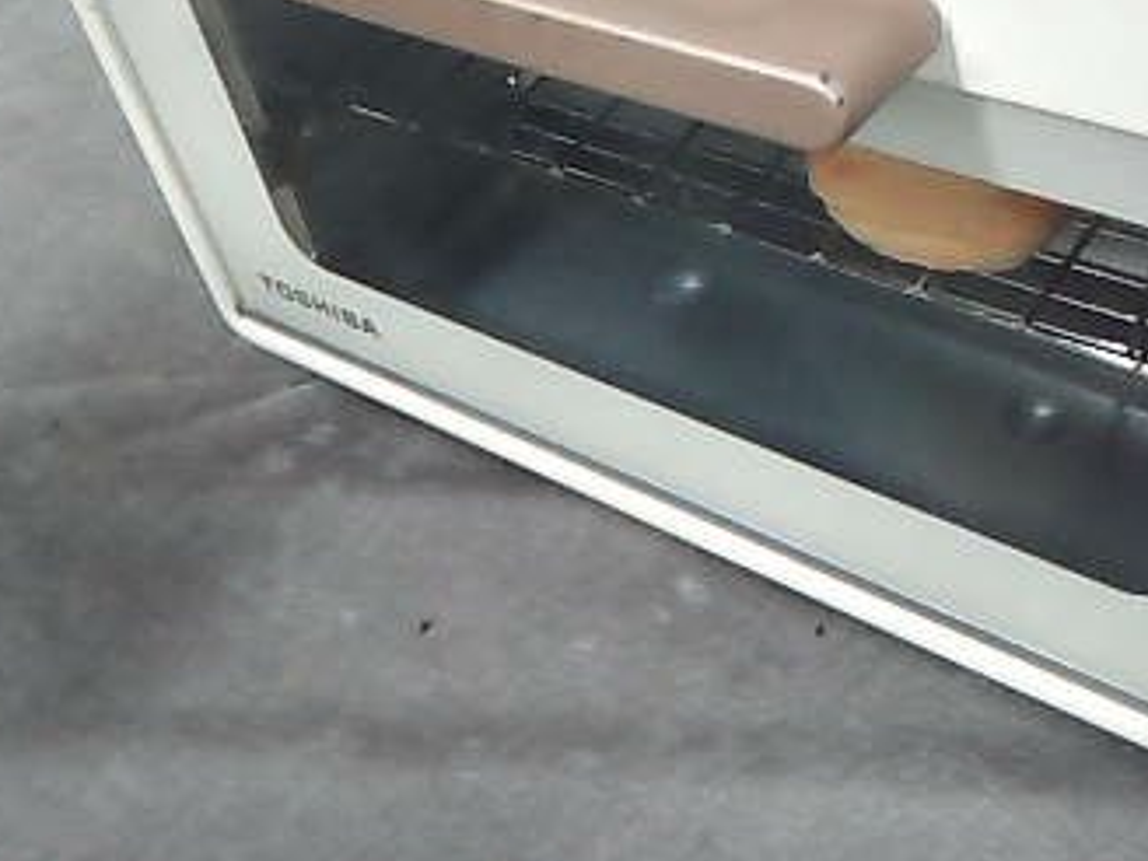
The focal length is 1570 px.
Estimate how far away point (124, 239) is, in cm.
51.9
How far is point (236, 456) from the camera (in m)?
0.450
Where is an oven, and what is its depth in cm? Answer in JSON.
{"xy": [1037, 309], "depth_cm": 36.5}
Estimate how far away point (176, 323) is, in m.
0.489
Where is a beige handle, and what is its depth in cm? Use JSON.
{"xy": [768, 50], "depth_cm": 21.3}
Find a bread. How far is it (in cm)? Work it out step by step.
Pixel: (967, 239)
Edges: (813, 186), (1036, 246)
Span in pixels = sqrt((1036 - 813)**2 + (246 - 186)**2) = 231 px
Physical span ~ 4.5 cm
Distance = focal length * physical span / span in pixels = 1570 * 4.5 / 231 = 30.6 cm
